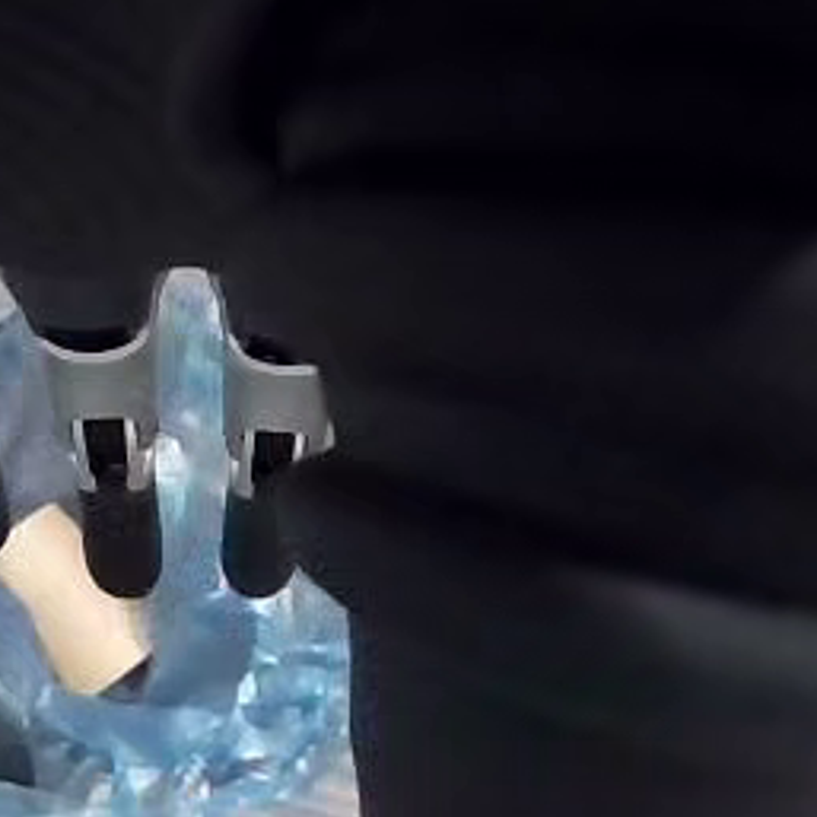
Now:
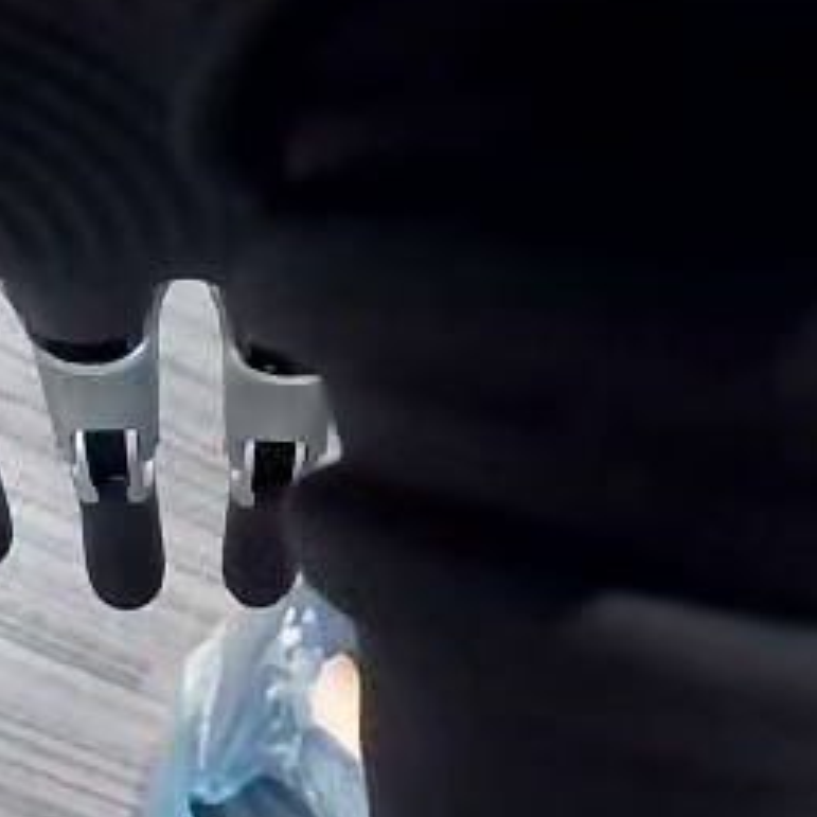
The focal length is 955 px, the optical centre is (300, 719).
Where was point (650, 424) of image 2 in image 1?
on the gripper
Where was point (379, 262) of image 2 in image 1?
on the gripper
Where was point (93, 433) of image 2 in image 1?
on the gripper
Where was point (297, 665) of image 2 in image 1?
out of view
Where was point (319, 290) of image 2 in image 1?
on the gripper
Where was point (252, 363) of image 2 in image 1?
on the gripper
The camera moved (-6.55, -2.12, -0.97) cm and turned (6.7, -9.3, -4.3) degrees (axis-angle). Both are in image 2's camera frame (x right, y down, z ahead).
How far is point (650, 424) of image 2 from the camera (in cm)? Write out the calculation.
Match in image 1: it moves with the camera, so can't triangulate
Depth ≈ 5.1 cm
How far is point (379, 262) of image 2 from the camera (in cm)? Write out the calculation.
Match in image 1: it moves with the camera, so can't triangulate
Depth ≈ 5.1 cm
